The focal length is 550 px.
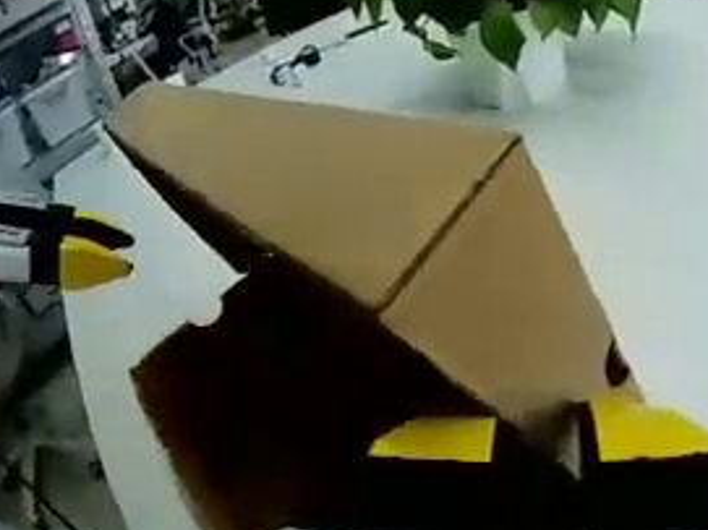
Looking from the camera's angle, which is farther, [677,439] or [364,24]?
[364,24]

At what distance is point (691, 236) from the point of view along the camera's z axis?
0.37m

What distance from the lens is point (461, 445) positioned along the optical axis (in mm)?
92

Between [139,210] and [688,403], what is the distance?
0.84 metres

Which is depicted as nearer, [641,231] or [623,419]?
[623,419]

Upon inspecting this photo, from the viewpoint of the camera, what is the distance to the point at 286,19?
116.63 inches

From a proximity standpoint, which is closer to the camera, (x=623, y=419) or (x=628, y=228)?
(x=623, y=419)

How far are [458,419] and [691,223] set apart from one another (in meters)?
0.37

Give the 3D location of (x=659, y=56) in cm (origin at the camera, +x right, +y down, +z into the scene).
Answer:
(40.9, -28.4, 62.7)

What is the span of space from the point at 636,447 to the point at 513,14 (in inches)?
20.64

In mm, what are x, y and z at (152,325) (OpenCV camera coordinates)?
(-226, 72, 582)

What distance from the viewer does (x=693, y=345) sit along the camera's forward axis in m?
0.30

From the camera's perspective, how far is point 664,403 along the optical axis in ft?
0.92

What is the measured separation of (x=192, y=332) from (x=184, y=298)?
8.89 inches

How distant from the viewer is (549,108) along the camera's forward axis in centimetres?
62.4

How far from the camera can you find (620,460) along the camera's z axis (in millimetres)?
81

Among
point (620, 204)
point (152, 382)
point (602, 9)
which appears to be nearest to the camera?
point (152, 382)

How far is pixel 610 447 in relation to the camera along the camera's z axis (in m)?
0.09

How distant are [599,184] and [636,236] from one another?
91 mm

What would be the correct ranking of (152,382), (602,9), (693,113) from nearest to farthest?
(152,382)
(693,113)
(602,9)

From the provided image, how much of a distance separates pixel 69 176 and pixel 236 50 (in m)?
4.14

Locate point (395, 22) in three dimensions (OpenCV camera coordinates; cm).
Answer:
(8.4, -61.2, 131.0)

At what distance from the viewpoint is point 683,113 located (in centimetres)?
49.9
